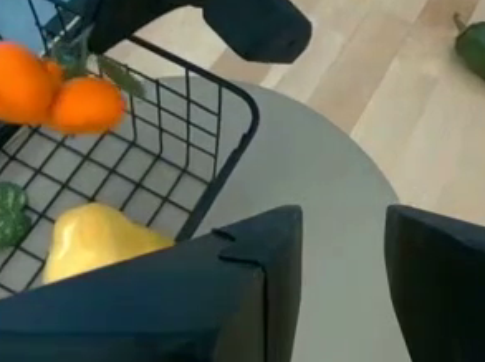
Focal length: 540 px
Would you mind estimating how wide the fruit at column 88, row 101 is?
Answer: 40 mm
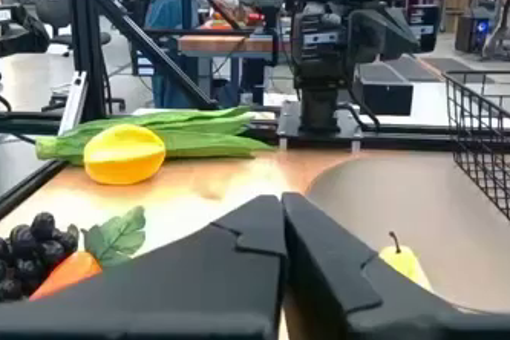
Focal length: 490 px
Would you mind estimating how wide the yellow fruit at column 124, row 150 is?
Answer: 100 mm
